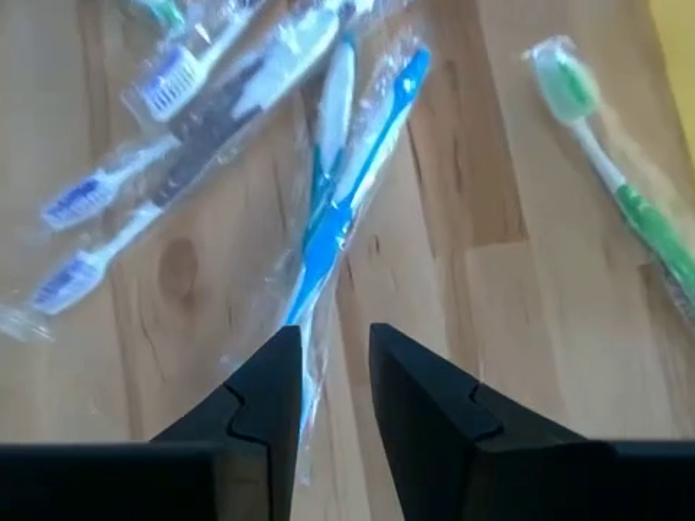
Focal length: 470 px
Splitting the picture with one vertical line so the green toothbrush near (636, 225) and the blue toothbrush near (351, 174) land on different sides, which side gets the blue toothbrush near (351, 174): left or right?
=> left
Suppose the green toothbrush near (636, 225) were carried across to the other side of the gripper. Would the gripper then be to the right of it, as the camera sees it?
=> yes
